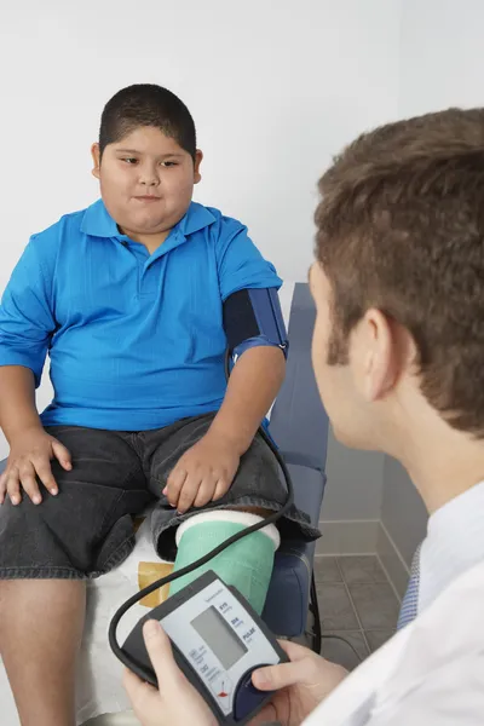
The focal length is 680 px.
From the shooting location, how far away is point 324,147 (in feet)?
5.53

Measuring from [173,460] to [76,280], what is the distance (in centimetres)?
35

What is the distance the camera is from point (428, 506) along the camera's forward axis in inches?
24.0

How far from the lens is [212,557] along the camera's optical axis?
79 centimetres

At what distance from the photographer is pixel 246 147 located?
1.68m

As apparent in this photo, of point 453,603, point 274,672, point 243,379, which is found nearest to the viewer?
point 453,603

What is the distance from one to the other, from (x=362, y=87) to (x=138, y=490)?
1.16 metres

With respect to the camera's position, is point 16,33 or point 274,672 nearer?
point 274,672

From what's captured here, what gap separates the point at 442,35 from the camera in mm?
1409

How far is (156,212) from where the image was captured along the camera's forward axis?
1098 mm

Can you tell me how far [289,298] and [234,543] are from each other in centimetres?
95

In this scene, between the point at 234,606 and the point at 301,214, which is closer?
the point at 234,606

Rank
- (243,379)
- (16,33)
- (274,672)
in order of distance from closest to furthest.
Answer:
(274,672) < (243,379) < (16,33)

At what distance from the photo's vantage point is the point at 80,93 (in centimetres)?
161

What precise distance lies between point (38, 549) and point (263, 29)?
1292 millimetres

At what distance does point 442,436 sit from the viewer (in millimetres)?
567

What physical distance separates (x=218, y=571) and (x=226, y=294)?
49 cm

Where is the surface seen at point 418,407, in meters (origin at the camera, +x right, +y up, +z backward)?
(0.15, -0.04, -0.57)

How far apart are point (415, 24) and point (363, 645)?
4.71 feet

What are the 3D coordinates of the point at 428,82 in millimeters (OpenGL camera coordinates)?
(399, 598, -1461)

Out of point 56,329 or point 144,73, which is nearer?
point 56,329

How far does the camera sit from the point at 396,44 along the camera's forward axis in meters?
1.64

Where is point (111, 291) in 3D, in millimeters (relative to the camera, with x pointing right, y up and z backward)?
(-213, 118, -1119)
